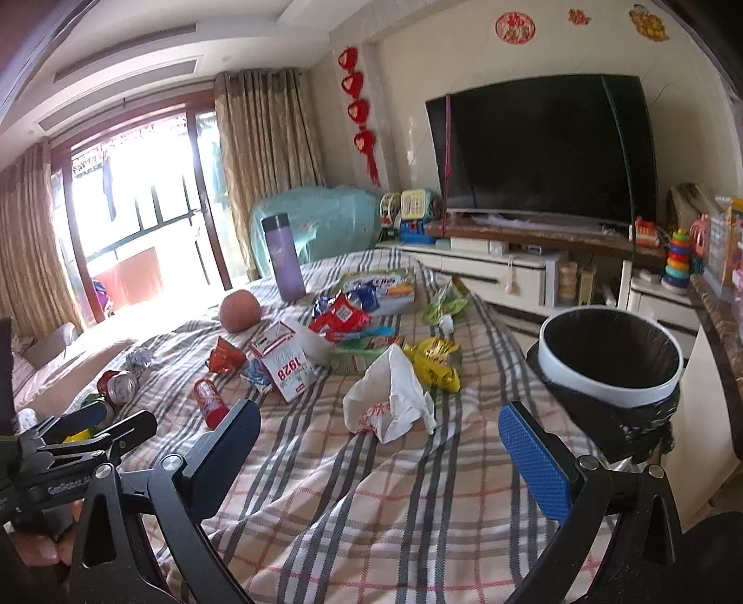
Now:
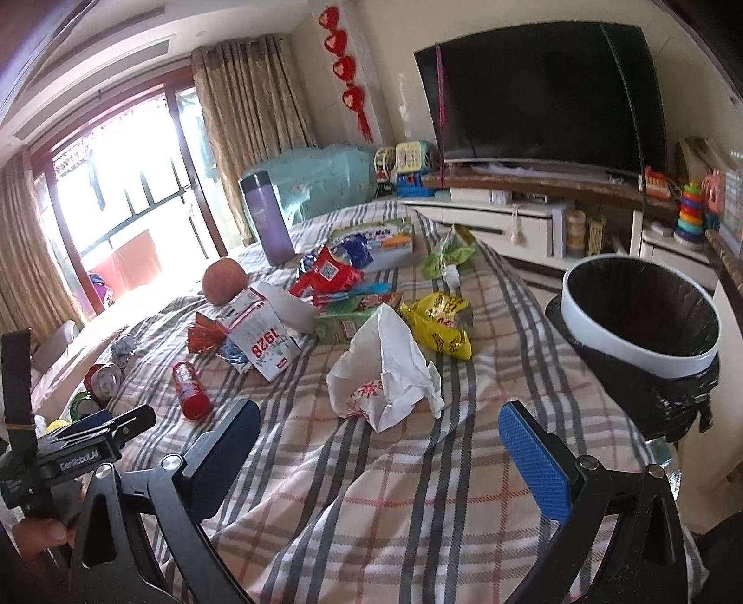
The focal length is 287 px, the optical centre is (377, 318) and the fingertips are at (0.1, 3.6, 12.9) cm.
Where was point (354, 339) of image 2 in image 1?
[368, 370]
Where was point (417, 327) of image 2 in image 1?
[417, 364]
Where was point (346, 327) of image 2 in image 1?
[357, 362]
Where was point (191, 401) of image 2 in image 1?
[214, 414]
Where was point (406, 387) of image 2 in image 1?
[408, 407]
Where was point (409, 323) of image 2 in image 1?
[411, 360]
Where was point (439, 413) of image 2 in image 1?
[432, 430]
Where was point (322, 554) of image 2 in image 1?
[336, 535]
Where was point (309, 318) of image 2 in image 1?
[326, 352]
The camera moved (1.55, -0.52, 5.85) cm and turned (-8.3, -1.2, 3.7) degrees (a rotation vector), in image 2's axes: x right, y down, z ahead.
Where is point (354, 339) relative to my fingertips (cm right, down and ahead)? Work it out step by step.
Match in image 1: (368, 370)
Lens distortion: small
With the camera's turn undone = (368, 370) rotated by (8.3, 1.2, -3.7) degrees = (376, 328)
Parallax in x = 376 - 354 = 22 px
Pixels from centre = 376 - 377 = -1 px
Depth = (focal length × move right - pixels from centre × move ahead) / parallax = (287 × 1.55 - (-1) × 5.85) / 22 = (444.85 - (-5.85)) / 22 = 450.7 / 22 = 20.5 cm
Right of the camera = (x - centre x) × depth / focal length = (354 - 377) × 20.5 / 287 = -1.6 cm
Down from the camera = (y - centre y) × depth / focal length = (339 - 318) × 20.5 / 287 = 1.5 cm
From the fingertips = (right, down, depth) - fingertips = (-1.6, 1.5, 20.5) - (0.1, 3.6, 12.9) = (-1.7, -2.1, 7.6) cm
Would the fingertips close on that exact spot? no
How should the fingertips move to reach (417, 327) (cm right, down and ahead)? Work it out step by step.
Match in image 1: (417, 364)
Lens distortion: small
With the camera's turn undone = (417, 364) rotated by (8.3, 1.2, -3.7) degrees = (424, 319)
Parallax in y = 319 - 327 = -8 px, too small to triangulate
Depth by eye ≈ 24.2 cm
Right of the camera = (x - centre x) × depth / focal length = (417 - 377) × 24.2 / 287 = 3.4 cm
Down from the camera = (y - centre y) × depth / focal length = (327 - 318) × 24.2 / 287 = 0.8 cm
From the fingertips = (right, down, depth) - fingertips = (3.4, 0.8, 24.2) - (0.1, 3.6, 12.9) = (3.3, -2.8, 11.3) cm
Would the fingertips close on that exact spot? no
